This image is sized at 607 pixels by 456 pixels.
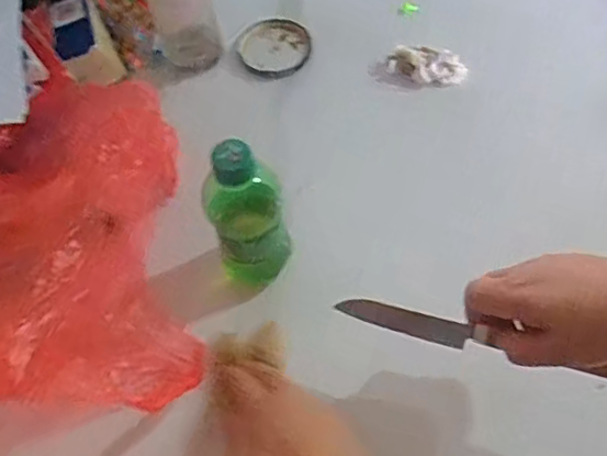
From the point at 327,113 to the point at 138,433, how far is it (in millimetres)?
380

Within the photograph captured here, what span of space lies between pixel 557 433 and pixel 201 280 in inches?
13.53

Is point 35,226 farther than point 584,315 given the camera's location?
Yes

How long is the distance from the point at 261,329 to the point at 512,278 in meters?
0.217

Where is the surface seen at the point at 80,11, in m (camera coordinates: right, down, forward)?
(-0.241, -0.234, 0.698)

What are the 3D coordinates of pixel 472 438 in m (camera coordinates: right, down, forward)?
(0.130, 0.162, 0.492)

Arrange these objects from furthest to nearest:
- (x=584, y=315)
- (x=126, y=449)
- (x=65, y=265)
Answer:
(x=126, y=449) > (x=65, y=265) > (x=584, y=315)

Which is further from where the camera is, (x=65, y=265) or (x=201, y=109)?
(x=201, y=109)

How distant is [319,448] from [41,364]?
0.607 feet

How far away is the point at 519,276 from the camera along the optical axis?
0.416 meters

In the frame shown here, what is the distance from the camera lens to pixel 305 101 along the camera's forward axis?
0.699 m

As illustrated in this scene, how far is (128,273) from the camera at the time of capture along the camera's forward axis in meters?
0.538

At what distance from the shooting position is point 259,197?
50.8 cm

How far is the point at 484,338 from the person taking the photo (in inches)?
17.96

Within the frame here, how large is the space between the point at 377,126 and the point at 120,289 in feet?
1.071

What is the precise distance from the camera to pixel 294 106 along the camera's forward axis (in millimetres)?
700

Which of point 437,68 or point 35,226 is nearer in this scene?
point 35,226

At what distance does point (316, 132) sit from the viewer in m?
0.703

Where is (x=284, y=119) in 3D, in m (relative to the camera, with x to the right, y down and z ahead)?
(-0.020, -0.119, 0.703)

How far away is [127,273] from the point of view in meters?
0.537

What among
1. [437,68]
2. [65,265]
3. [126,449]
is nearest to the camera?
[65,265]

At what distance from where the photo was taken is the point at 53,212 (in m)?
0.467

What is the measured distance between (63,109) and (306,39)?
27.7 cm
